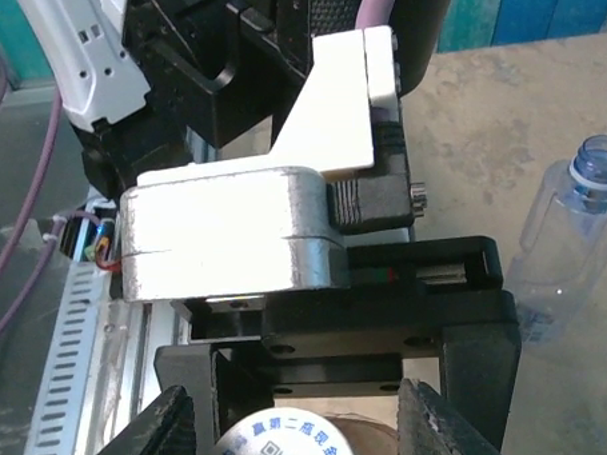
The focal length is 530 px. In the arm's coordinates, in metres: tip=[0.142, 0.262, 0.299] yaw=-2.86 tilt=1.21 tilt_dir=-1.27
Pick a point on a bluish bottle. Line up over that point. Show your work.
Bluish bottle: at (575, 235)
Going straight down, the gripper lands at: (296, 412)
Error right in the picture ≈ 0.163 m
Error up in the picture ≈ 0.175 m
Picture right, in the arm's axes = (cos(yaw), sin(yaw)) = (cos(-2.86), sin(-2.86)) = (-0.961, -0.278)
Picture up, in the arm's axes = (-sin(yaw), cos(yaw)) = (0.278, -0.961)
Move = error right * picture right + error up * picture up = 0.163 * (-0.961, -0.278) + 0.175 * (0.278, -0.961) = (-0.108, -0.213) m
New position = tip + move = (0.142, 0.262) + (-0.108, -0.213) = (0.034, 0.049) m
Distance to move = sqrt((-0.108)^2 + (-0.213)^2) = 0.239 m
Lined up to begin with (within 0.02 m)? 0.239 >= 0.02, so no
